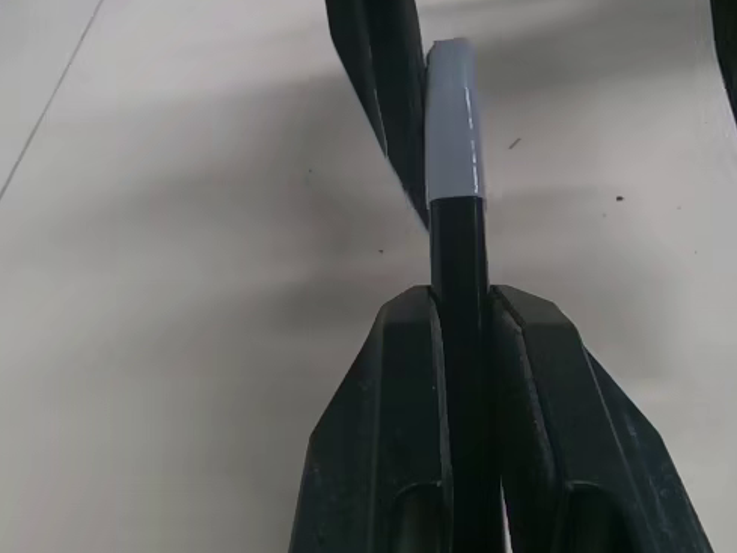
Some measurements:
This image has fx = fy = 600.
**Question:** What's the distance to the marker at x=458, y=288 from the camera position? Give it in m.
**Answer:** 0.092m

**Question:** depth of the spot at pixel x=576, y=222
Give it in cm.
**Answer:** 16.4cm

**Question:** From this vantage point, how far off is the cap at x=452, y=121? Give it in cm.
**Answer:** 10.5cm

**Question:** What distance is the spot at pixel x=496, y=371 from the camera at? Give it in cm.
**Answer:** 8.3cm

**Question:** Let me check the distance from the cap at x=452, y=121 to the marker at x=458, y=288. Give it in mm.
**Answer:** 32mm

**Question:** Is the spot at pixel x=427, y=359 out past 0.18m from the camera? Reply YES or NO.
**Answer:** NO

